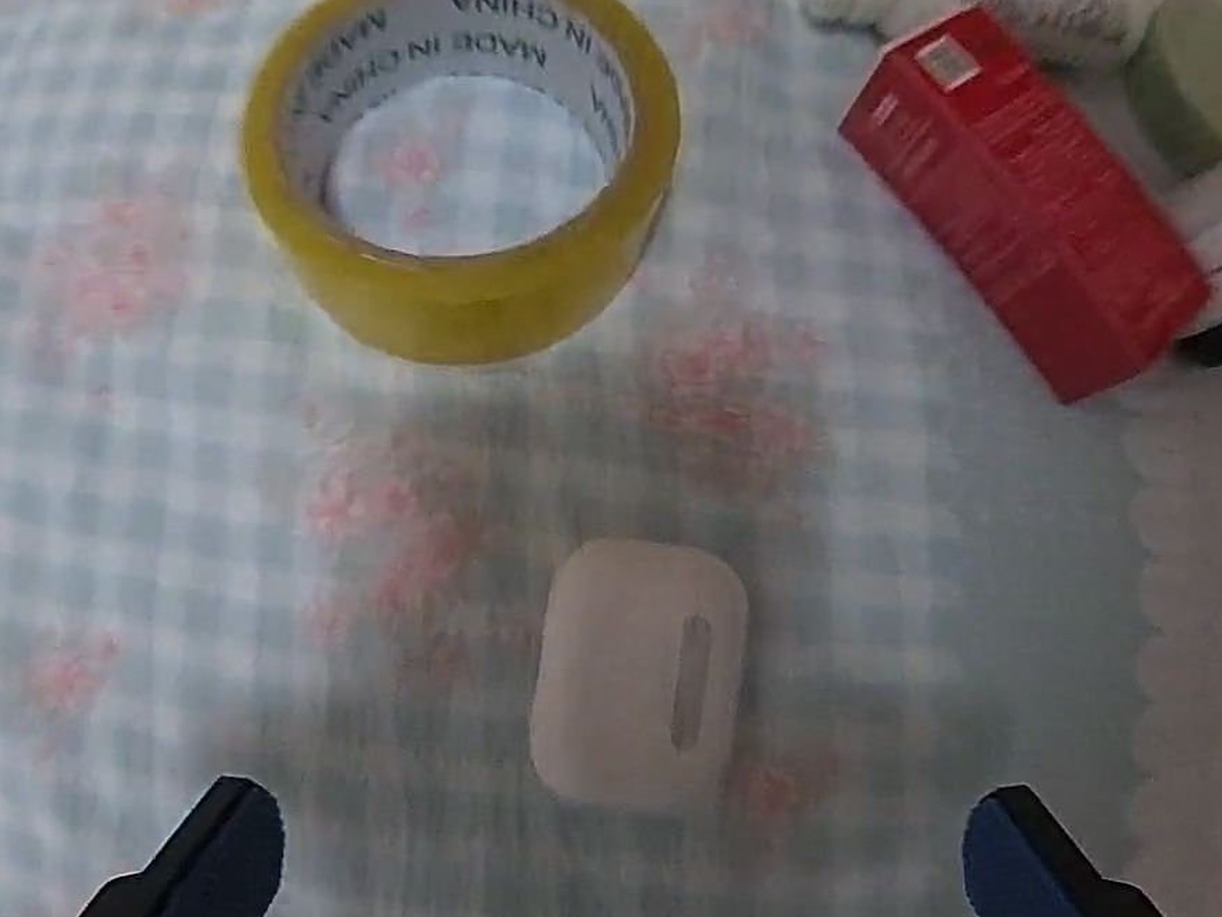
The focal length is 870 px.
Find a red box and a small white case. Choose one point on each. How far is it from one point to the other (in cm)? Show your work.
Red box: pixel (1050, 227), depth ≈ 17.7 cm
Small white case: pixel (638, 689), depth ≈ 18.8 cm
Gap in the image plane ≈ 14.5 cm
Depth gap = 18.8 - 17.7 = 1.1 cm
Distance = √(gap in the image plane² + depth gap²) = √(14.5² + 1.1²) = 14.5 cm
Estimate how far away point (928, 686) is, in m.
0.197
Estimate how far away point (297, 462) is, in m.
0.183
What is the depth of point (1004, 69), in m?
0.176
